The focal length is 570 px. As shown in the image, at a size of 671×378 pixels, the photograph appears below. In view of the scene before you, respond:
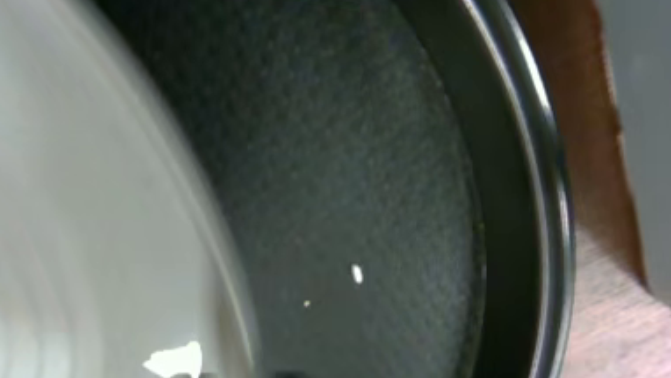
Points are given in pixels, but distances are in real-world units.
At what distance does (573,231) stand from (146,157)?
122mm

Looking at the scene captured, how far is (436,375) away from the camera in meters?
0.199

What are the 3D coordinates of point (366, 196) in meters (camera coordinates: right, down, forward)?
(0.008, 0.002, 0.163)

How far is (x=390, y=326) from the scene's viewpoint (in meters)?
0.183

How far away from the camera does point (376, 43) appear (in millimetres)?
146

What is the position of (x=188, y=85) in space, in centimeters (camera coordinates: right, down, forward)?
(-3.6, -2.6, 13.8)

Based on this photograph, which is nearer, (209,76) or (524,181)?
(209,76)

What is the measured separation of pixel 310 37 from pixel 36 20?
65 mm

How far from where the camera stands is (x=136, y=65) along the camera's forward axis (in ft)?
0.435

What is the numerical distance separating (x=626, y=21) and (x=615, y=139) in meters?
0.035

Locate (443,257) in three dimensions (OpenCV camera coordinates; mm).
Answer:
(32, 21, 178)

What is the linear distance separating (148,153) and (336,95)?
0.051 m

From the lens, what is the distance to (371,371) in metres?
0.192

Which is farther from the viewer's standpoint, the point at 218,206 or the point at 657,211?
the point at 657,211

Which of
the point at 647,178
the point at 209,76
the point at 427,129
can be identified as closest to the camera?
the point at 209,76

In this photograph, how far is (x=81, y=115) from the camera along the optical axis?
0.133 meters

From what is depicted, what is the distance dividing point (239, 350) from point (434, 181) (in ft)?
0.252

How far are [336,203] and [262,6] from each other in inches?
2.23

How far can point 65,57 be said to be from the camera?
0.418 feet

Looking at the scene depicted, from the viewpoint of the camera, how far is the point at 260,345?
0.571 ft

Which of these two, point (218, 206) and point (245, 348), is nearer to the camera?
point (218, 206)

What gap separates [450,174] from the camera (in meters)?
0.167

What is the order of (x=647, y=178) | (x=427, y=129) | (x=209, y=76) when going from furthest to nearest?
1. (x=647, y=178)
2. (x=427, y=129)
3. (x=209, y=76)
